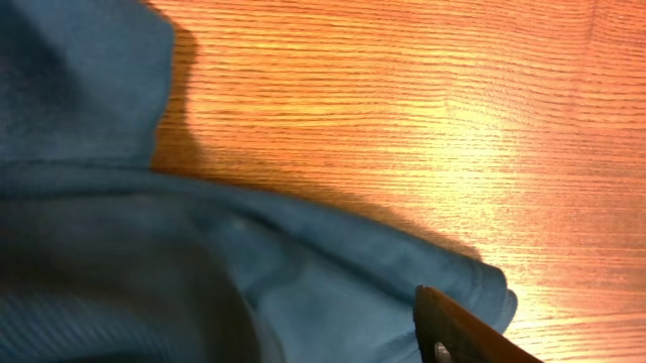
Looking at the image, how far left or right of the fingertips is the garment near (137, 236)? Left by 8.2 cm.
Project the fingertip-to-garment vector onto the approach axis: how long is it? 5.0 cm.
